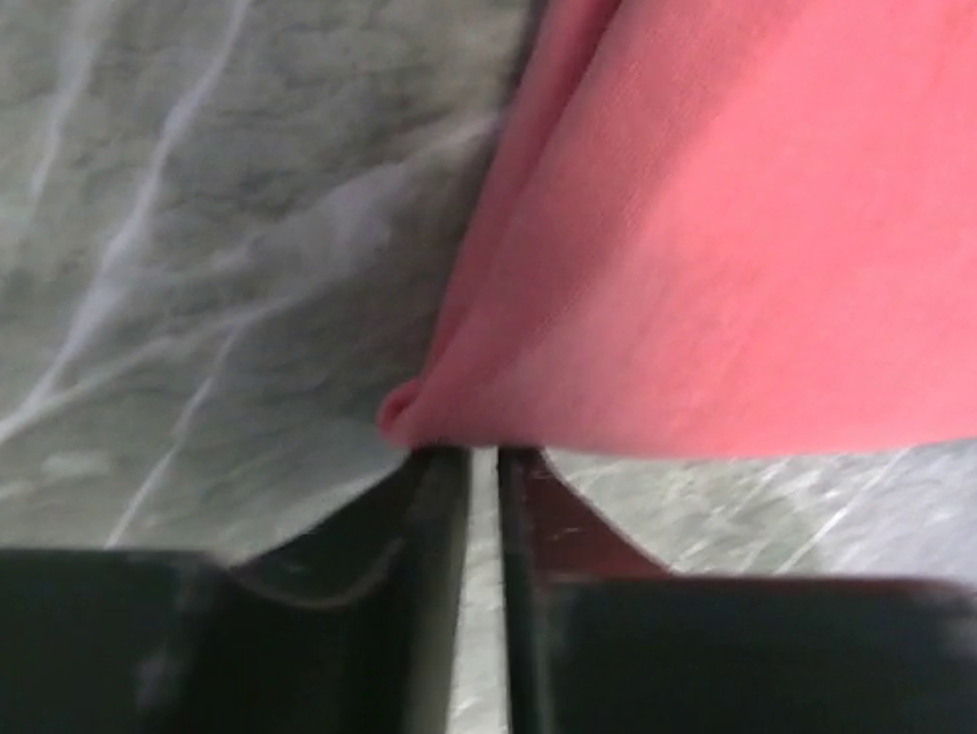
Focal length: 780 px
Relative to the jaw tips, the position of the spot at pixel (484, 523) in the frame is lower.
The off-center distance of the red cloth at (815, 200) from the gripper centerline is 2 inches to the right.
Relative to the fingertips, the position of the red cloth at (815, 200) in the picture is higher.
